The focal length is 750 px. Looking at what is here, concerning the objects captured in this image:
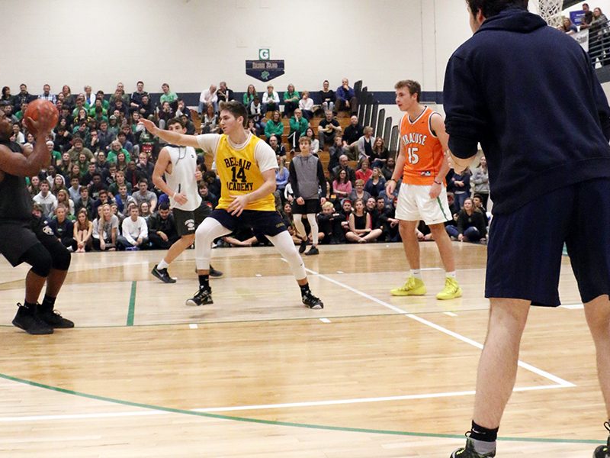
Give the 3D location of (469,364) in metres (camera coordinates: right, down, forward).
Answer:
(1.05, 0.86, 4.79)

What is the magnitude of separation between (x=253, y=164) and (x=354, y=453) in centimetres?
439

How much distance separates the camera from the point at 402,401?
3987 millimetres

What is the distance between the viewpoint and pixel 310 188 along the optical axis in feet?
44.2

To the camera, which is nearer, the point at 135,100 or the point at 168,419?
the point at 168,419

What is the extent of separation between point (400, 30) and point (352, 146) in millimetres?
6611

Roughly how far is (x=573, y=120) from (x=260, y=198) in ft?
14.7

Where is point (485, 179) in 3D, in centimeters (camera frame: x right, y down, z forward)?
(419, -116, 1741)

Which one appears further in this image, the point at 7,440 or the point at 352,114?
the point at 352,114

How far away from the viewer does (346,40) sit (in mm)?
25044

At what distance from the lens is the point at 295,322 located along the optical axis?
21.5 feet

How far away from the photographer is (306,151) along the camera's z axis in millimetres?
13266

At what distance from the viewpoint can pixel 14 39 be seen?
2336 cm

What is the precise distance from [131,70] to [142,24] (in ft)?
5.09

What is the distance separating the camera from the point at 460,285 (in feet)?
28.5

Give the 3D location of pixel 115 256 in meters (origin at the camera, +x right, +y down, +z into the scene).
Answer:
(-3.61, 0.52, 14.29)

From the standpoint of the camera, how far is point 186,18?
2432cm

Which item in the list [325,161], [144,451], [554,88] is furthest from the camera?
[325,161]

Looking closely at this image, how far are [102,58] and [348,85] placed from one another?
7.86 meters

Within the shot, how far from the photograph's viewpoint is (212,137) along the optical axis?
7.47 meters

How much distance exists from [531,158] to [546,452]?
4.23ft

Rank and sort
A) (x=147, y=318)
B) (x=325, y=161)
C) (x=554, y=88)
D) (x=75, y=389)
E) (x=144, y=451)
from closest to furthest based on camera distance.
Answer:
(x=554, y=88), (x=144, y=451), (x=75, y=389), (x=147, y=318), (x=325, y=161)
